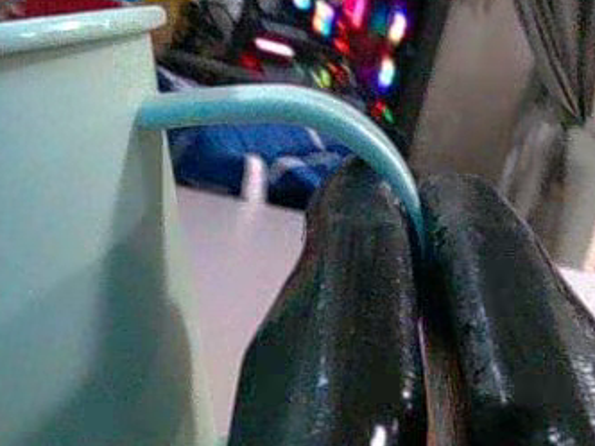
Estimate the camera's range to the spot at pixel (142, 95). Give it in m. Maybe 0.100 metres.
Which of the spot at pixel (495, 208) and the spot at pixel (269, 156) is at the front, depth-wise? The closer one is the spot at pixel (495, 208).
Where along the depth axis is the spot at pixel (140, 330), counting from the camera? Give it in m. Roughly 0.104 metres.
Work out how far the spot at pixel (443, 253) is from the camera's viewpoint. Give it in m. Around 0.075 metres.
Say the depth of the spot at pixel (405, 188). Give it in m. Somewhere near 0.086 metres.
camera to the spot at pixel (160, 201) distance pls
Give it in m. Roughly 0.107 metres.
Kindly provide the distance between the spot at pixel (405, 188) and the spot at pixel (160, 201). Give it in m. 0.039 metres
